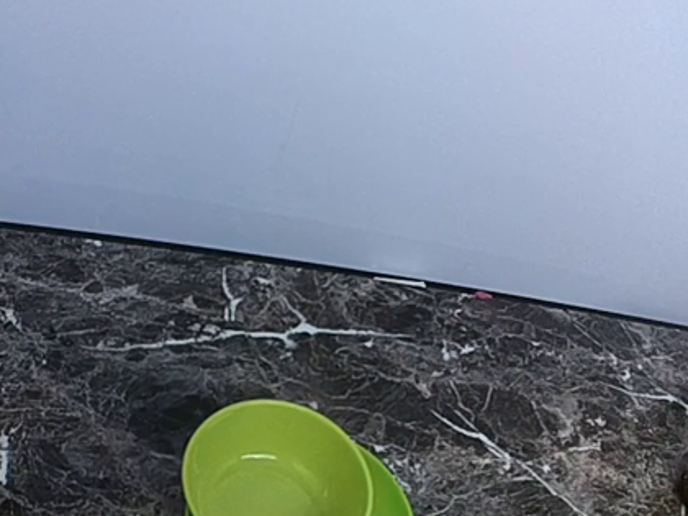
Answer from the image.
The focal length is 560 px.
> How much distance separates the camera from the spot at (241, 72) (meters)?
About 0.458 m
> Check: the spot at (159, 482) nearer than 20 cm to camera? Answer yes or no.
No
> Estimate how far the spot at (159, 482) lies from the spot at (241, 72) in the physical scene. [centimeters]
About 33.1 cm
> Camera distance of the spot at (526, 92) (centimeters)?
About 50.7 cm
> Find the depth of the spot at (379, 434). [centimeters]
About 42.1 cm
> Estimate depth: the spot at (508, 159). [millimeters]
About 549 mm
